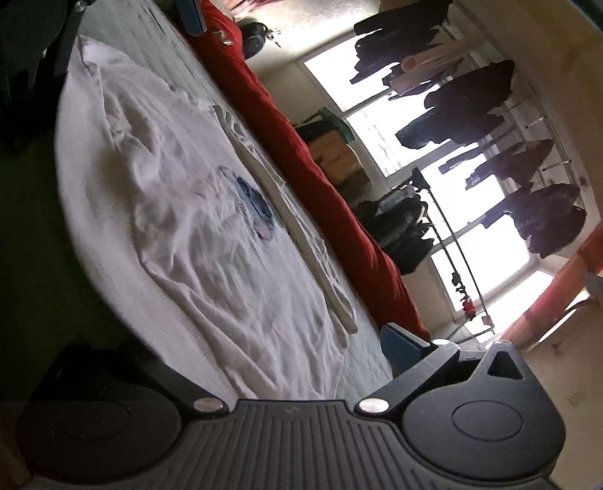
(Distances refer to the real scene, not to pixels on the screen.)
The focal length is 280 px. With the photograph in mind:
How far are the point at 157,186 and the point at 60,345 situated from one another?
0.389ft

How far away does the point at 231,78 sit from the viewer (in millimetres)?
761

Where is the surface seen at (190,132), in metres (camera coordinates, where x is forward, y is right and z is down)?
(0.260, -0.108, -0.135)

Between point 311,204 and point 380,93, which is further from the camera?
point 380,93

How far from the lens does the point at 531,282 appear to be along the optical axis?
216.5cm

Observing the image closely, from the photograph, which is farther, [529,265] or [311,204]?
[529,265]

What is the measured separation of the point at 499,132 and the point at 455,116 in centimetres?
57.2

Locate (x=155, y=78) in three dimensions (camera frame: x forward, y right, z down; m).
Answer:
(0.237, -0.154, -0.203)

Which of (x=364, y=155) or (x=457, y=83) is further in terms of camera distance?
(x=364, y=155)

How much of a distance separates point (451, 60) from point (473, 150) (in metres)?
0.757

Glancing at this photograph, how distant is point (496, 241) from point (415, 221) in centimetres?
143.8

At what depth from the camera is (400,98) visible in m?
2.202

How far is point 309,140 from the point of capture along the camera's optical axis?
6.259 ft

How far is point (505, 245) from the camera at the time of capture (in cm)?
228.1

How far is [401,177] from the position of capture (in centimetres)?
239.8

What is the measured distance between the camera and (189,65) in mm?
506

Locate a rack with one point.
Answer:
[536, 122]

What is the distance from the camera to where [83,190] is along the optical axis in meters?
0.096
